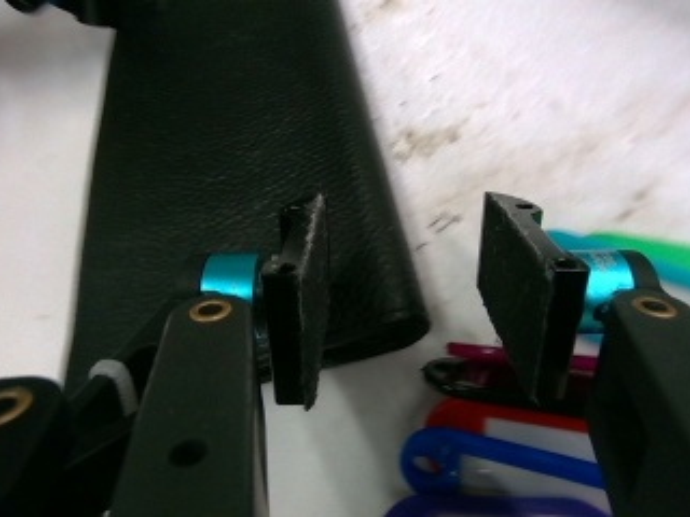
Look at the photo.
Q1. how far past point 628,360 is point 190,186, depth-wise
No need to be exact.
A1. 8 centimeters

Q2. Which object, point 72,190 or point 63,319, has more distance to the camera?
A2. Point 72,190

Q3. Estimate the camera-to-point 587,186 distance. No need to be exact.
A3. 12 centimeters

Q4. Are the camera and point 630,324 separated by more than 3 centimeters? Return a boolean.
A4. True

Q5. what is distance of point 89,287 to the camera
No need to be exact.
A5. 15 centimeters

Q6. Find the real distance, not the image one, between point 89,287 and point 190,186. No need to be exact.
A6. 5 centimeters

